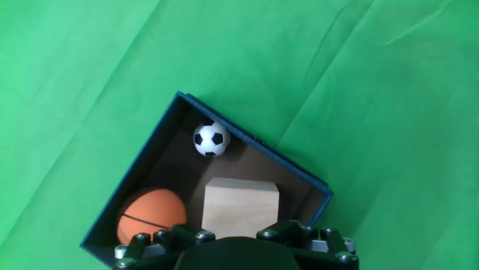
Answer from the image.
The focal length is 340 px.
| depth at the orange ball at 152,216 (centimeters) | 28 |
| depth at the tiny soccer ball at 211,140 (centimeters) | 30 |
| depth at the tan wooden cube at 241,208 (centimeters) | 27 |
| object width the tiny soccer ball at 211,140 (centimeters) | 3 |
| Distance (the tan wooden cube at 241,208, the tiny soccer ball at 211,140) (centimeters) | 7 |
